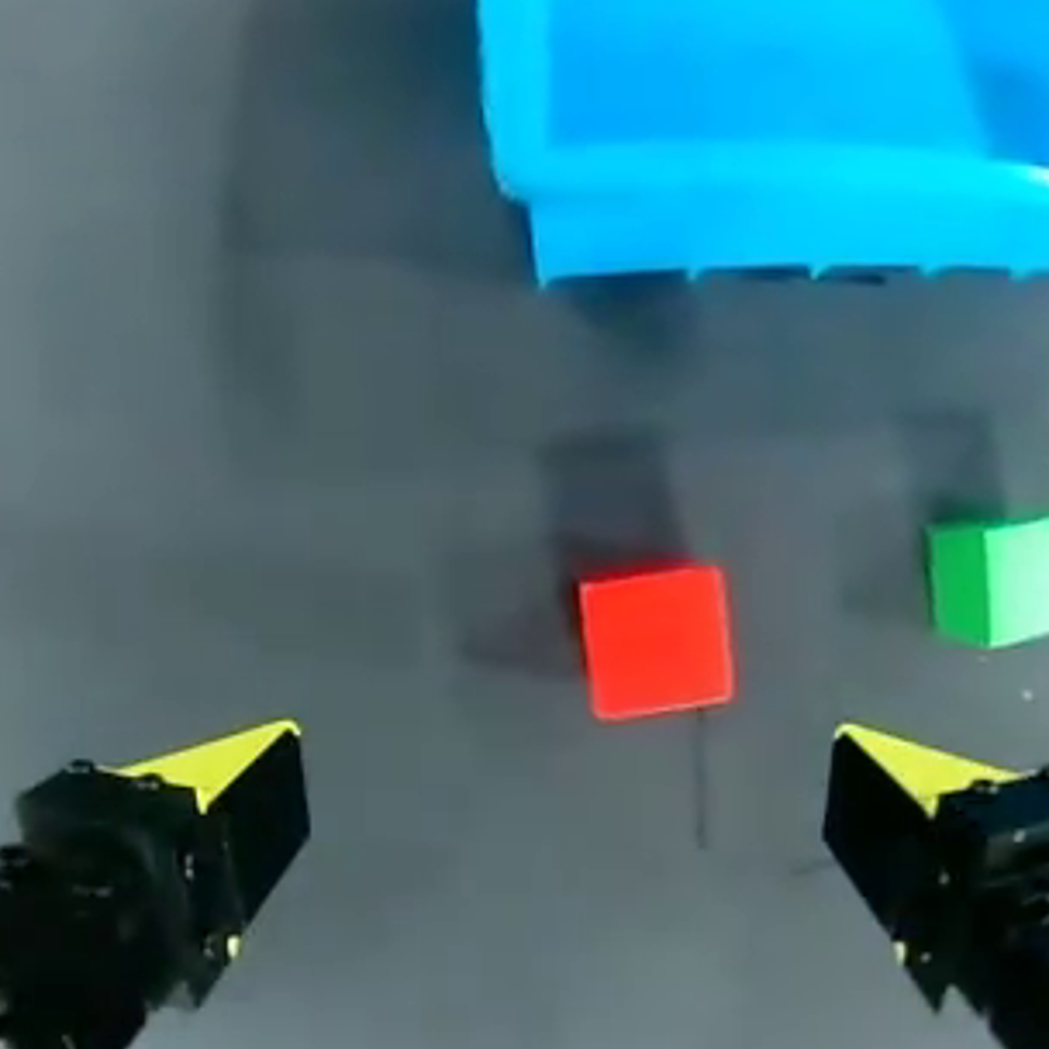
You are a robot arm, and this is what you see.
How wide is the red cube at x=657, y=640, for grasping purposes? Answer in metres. 0.031
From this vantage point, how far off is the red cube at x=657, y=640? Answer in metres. 0.146
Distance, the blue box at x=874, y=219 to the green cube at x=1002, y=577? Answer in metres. 0.087
